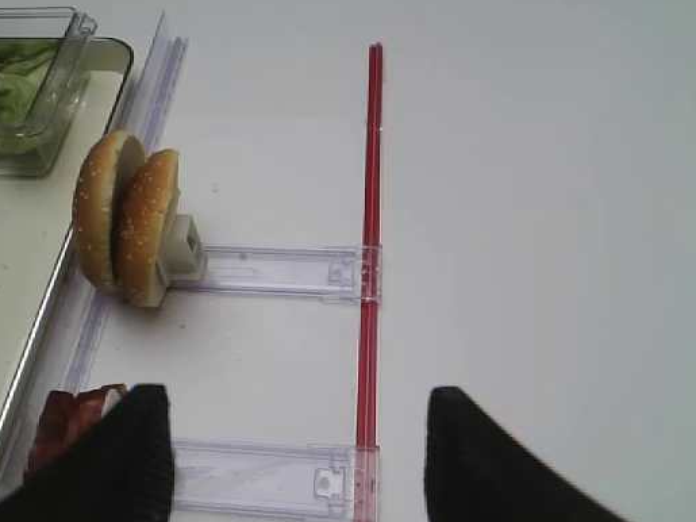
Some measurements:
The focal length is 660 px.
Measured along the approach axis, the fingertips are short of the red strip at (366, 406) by 18.2 centimetres.
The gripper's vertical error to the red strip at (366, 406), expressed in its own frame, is 12.9 centimetres down.
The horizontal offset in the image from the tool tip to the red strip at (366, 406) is 3.6 centimetres right.
